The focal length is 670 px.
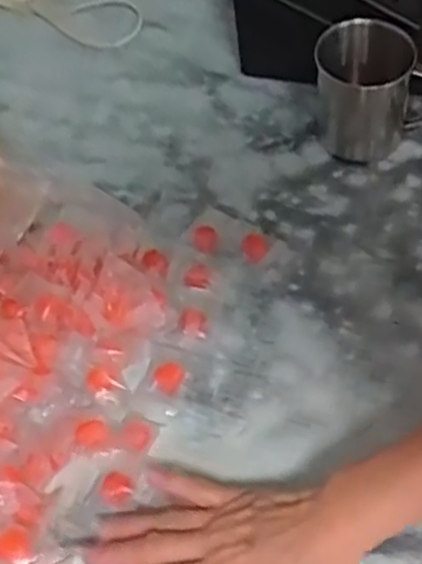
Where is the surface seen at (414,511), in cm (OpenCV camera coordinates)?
(11.9, 13.4, 36.6)

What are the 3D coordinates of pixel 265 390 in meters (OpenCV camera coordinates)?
(0.040, 0.081, 0.493)

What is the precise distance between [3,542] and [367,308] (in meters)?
0.309

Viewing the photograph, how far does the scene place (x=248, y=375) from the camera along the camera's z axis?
504mm

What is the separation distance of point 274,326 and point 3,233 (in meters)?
0.195

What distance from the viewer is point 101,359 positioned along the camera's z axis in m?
0.512

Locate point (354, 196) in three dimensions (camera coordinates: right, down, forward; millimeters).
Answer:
(127, -72, 605)

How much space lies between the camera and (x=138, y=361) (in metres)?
0.525

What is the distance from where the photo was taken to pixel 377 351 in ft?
1.633

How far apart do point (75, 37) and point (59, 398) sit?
43.4 centimetres

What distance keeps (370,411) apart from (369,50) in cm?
32.1

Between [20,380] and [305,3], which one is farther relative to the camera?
[305,3]

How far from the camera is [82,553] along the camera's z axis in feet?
1.404

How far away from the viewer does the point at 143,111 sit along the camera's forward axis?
0.710m

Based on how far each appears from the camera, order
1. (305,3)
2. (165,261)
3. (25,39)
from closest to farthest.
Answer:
(165,261) → (305,3) → (25,39)

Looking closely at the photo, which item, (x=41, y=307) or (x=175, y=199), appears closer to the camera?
(x=41, y=307)

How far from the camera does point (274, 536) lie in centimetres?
37.1

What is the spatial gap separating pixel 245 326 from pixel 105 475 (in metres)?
0.158

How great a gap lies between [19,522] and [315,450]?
20.1 cm

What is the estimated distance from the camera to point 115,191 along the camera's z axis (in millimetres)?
646

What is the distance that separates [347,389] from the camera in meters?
0.482

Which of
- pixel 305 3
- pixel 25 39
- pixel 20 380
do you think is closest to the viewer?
pixel 20 380

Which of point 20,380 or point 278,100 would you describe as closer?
point 20,380
